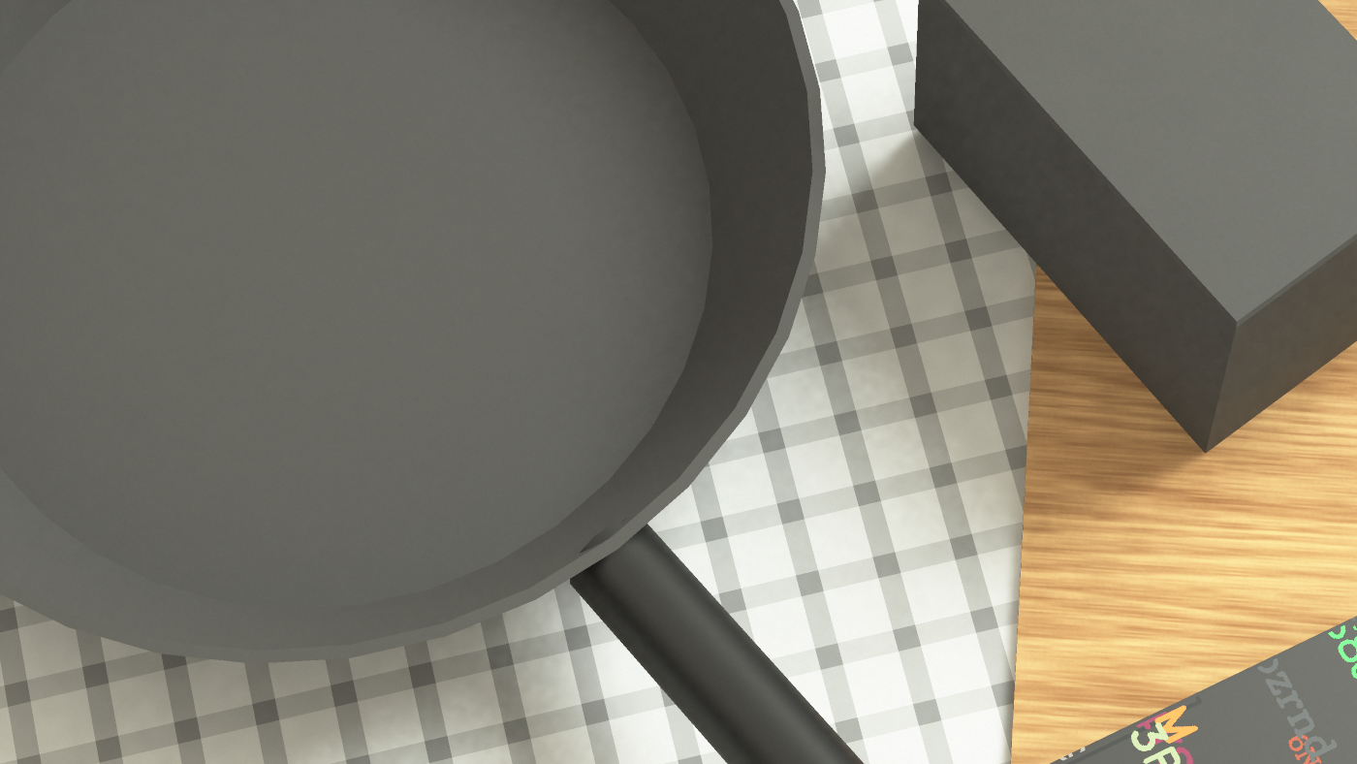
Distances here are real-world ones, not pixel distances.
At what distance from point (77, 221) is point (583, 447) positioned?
136 millimetres

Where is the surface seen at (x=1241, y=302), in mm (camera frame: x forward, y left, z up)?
(764, -119, 17)

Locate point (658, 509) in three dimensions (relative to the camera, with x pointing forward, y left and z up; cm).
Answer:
(78.4, 0.4, -2.8)

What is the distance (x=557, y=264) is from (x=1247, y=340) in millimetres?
171

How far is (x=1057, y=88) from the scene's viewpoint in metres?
0.79

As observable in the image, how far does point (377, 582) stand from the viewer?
82.4 cm

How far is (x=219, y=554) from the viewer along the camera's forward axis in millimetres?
828

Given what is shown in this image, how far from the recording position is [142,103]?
2.872 feet

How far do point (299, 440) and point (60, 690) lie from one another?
0.260 feet

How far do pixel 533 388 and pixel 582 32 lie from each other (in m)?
0.09

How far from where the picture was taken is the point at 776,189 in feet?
2.72

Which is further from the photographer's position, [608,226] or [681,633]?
[608,226]

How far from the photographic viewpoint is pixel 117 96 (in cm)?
87.6

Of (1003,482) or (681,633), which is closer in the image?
(681,633)

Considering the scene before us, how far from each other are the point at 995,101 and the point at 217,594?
20.9 centimetres

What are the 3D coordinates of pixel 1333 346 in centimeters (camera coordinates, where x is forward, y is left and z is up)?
(82.8, -15.0, 0.8)

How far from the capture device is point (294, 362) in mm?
847

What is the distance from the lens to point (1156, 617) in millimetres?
814

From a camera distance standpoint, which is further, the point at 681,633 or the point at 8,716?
the point at 8,716

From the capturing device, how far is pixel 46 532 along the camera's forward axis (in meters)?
0.82

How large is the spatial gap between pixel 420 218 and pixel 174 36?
0.08 meters
